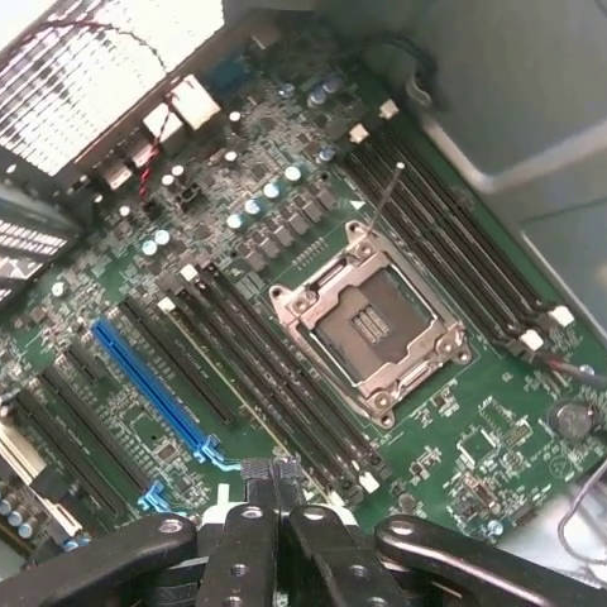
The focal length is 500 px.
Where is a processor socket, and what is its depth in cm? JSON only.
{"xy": [364, 316], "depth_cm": 27.8}
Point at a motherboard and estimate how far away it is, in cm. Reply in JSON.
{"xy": [306, 296], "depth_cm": 27.7}
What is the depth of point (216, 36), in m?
0.245
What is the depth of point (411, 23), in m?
0.226
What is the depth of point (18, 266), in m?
0.253
